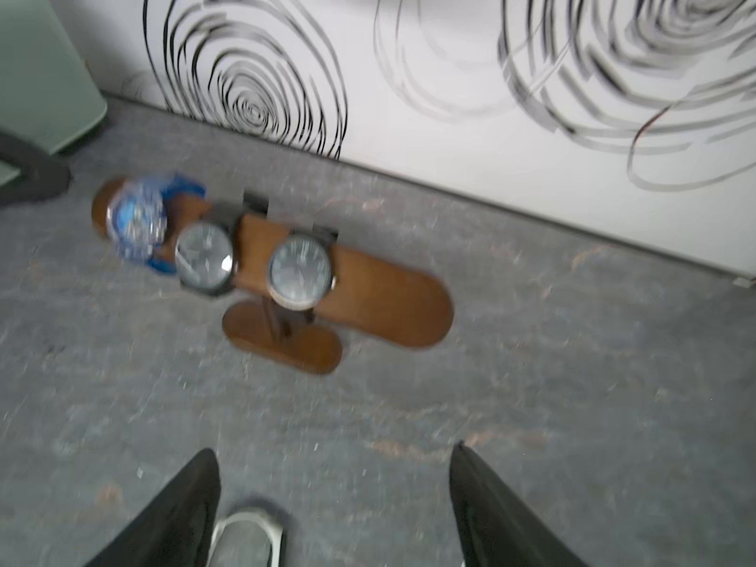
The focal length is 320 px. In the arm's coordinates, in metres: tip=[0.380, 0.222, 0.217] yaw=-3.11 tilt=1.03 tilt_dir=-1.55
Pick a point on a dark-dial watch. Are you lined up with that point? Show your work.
Dark-dial watch: at (205, 243)
Going straight down, the gripper lands at: (332, 486)
Error right in the image: about -0.081 m
Error up in the image: about 0.116 m
Image right, in the arm's axes = (cos(yaw), sin(yaw)) = (cos(-3.11), sin(-3.11)) = (-1.000, -0.032)
Image up, in the arm's axes = (-sin(yaw), cos(yaw)) = (0.032, -1.000)
Move = error right * image right + error up * image up = -0.081 * (-1.000, -0.032) + 0.116 * (0.032, -1.000) = (0.085, -0.113) m
Target = tip + move = (0.380, 0.222) + (0.085, -0.113) = (0.465, 0.109) m
Length of the move = sqrt(0.085^2 + (-0.113)^2) = 0.141 m
Lined up (within 0.02 m)? 0.141 >= 0.02, so no
